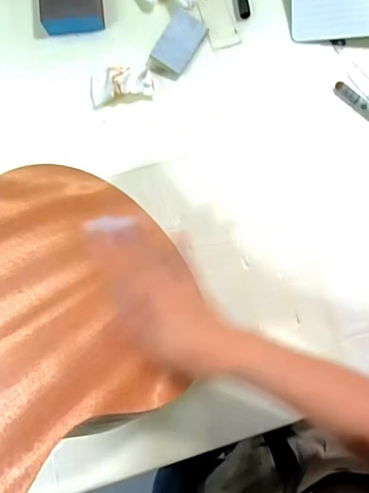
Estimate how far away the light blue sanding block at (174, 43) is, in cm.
49.8
